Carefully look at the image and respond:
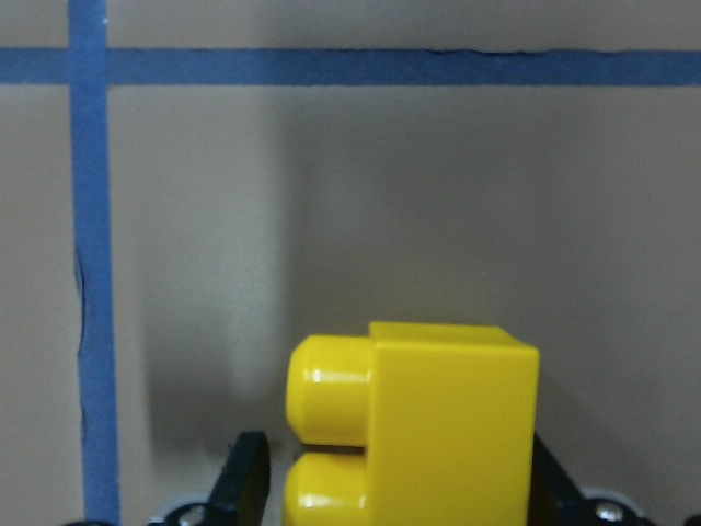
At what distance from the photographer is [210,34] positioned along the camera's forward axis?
0.140 meters

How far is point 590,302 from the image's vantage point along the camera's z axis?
147 millimetres

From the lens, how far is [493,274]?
0.146 meters

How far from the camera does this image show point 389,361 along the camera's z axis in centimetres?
11.5

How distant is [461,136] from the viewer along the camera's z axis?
0.143m

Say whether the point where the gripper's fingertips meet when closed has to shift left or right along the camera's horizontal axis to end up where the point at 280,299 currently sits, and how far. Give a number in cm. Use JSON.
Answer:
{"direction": "left", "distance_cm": 3.3}

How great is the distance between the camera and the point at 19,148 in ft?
0.462

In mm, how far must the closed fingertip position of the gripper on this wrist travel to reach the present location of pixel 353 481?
39

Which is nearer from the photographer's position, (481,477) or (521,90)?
(481,477)

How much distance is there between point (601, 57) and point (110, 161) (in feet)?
0.463

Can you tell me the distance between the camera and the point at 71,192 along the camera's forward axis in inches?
5.59

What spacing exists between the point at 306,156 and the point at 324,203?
0.014 metres

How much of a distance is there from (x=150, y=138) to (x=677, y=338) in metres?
0.162

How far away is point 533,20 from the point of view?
0.142m

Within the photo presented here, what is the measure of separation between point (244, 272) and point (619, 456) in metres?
0.122

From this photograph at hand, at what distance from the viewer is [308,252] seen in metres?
0.144

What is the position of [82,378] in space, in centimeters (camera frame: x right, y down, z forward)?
(-7.7, 3.2, 14.5)

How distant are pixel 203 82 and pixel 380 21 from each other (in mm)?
52

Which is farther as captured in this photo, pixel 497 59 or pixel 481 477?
pixel 497 59

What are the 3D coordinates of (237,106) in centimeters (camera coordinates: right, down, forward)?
(-3.2, -4.4, 14.2)

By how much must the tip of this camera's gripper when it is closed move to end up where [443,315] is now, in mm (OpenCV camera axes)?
(13, -43, -14)

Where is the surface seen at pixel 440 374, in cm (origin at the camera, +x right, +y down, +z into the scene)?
(2.0, 2.5, 11.5)

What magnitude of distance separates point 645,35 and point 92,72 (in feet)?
0.509
